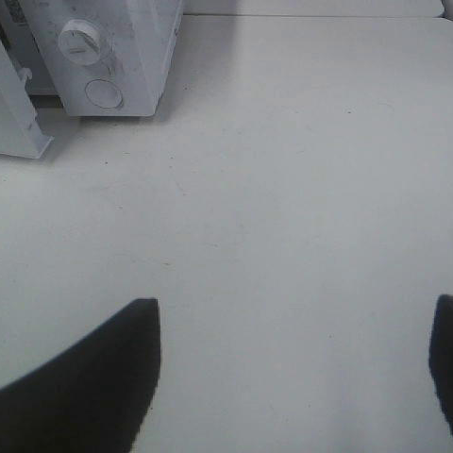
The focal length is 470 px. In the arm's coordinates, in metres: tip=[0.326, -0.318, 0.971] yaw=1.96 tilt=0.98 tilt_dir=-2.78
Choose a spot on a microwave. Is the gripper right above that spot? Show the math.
Microwave: pixel (108, 47)
Going straight down, the gripper lands: below the image
Error right in the image ≈ -0.162 m
Error up in the image ≈ 0.335 m
Image right, in the arm's axes = (cos(yaw), sin(yaw)) = (cos(1.96), sin(1.96)) = (-0.379, 0.925)
Image up, in the arm's axes = (-sin(yaw), cos(yaw)) = (-0.925, -0.379)
Move = error right × image right + error up × image up = -0.162 × (-0.379, 0.925) + 0.335 × (-0.925, -0.379) = (-0.248, -0.277) m
Goal = tip + move = (0.326, -0.318) + (-0.248, -0.277) = (0.078, -0.595) m
Distance to move = √((-0.248)² + (-0.277)²) = 0.372 m
Lined up (within 0.02 m)? 0.372 ≥ 0.02, so no
